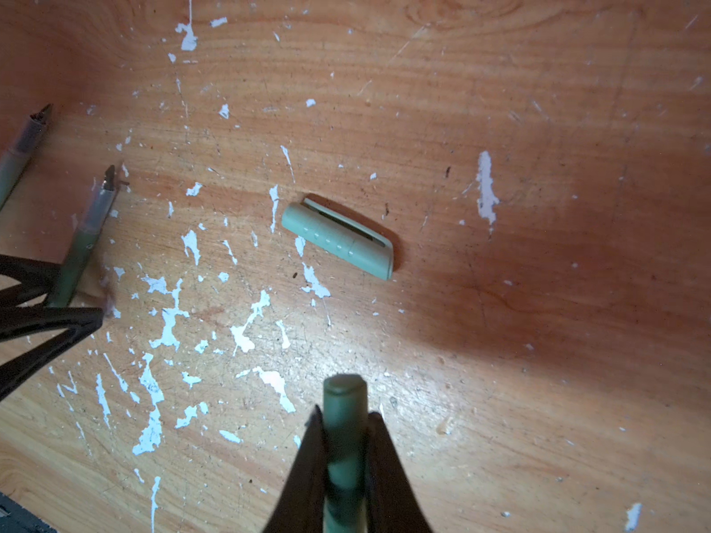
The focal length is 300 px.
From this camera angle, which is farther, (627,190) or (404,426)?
(404,426)

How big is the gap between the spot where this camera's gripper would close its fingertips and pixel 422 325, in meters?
0.06

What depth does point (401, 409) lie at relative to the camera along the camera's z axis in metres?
0.15

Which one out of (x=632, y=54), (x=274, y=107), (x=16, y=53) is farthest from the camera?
(x=16, y=53)

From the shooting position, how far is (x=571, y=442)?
131 millimetres

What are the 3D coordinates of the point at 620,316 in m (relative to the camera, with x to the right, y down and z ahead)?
(0.104, 0.018, 0.122)

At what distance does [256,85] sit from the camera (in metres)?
0.15

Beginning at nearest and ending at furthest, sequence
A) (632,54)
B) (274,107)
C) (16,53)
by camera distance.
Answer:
1. (632,54)
2. (274,107)
3. (16,53)

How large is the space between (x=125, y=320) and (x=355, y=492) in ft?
0.62

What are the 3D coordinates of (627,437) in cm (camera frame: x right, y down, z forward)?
(10.9, 6.4, 12.6)

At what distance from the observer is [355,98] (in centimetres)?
13.9

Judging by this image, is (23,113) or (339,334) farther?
(23,113)

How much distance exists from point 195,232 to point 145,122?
0.07m

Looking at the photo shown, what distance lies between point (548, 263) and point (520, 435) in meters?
0.07

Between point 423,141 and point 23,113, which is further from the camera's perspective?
point 23,113

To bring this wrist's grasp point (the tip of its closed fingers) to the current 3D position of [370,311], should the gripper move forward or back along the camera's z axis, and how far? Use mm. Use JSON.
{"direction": "forward", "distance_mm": 52}

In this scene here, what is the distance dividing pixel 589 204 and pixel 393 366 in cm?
10.5

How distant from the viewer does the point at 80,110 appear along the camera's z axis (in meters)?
0.18

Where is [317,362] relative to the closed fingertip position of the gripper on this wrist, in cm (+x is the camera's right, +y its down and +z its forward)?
(-1.6, -0.1, 6.3)

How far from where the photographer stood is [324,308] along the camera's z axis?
0.507ft

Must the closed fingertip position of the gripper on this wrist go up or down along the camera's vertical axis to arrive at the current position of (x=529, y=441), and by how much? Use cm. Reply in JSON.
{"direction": "down", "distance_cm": 2.4}

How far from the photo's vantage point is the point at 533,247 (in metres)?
0.13

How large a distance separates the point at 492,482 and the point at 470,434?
22 mm

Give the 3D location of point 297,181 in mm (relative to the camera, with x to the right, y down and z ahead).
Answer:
(-30, -41, 151)

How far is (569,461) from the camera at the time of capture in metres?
0.13

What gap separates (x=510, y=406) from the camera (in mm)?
136

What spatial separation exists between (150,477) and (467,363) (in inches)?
8.65
